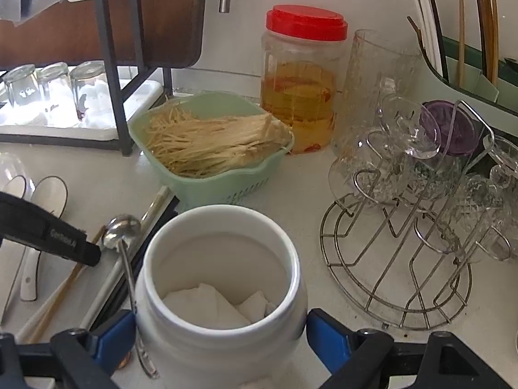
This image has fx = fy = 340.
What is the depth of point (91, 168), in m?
0.376
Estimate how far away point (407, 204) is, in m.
0.318
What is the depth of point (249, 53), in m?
0.421
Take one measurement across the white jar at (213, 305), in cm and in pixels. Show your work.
True span: about 6.2 cm
Endpoints: (137, 305), (306, 305)
Apparent span = 306 - 137 = 169 px
